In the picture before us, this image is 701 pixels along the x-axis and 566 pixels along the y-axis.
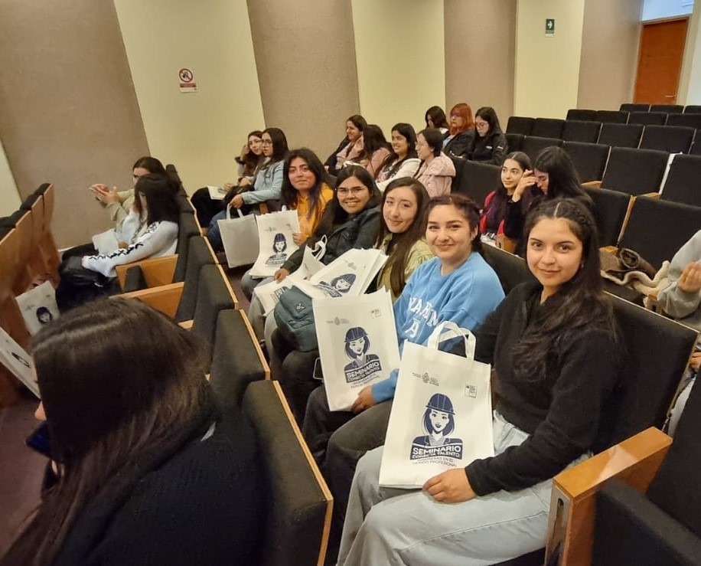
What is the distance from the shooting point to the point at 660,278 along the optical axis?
1796 millimetres

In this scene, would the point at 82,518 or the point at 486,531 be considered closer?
the point at 82,518

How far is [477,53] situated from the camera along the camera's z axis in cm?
661

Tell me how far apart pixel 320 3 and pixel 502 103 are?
320cm

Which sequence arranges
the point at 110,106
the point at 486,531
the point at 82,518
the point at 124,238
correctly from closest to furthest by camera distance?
the point at 82,518 < the point at 486,531 < the point at 124,238 < the point at 110,106

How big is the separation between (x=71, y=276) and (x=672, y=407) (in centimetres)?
286

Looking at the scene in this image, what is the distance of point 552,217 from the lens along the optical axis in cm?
119

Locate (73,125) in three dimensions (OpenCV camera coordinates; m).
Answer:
(-2.76, -1.57, 4.62)

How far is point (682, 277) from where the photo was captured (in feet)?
5.00

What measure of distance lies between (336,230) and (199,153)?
3.31 metres

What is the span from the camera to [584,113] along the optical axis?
6.21 m

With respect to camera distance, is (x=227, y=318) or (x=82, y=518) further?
(x=227, y=318)

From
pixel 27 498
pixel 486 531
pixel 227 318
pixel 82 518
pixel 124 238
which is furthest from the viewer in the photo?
pixel 124 238

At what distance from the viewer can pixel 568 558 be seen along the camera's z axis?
1021 mm

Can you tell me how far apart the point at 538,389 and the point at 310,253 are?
52.9 inches

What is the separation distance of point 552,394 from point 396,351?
0.59 m

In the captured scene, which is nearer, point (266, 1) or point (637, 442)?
point (637, 442)

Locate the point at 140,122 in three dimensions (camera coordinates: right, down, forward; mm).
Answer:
(-2193, -1678, 4848)

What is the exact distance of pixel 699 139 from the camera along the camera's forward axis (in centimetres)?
404

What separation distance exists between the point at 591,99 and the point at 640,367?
8364 millimetres

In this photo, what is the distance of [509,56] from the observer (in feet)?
22.6

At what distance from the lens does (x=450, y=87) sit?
6.61 meters

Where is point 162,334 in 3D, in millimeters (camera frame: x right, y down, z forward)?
(-334, 91, 825)
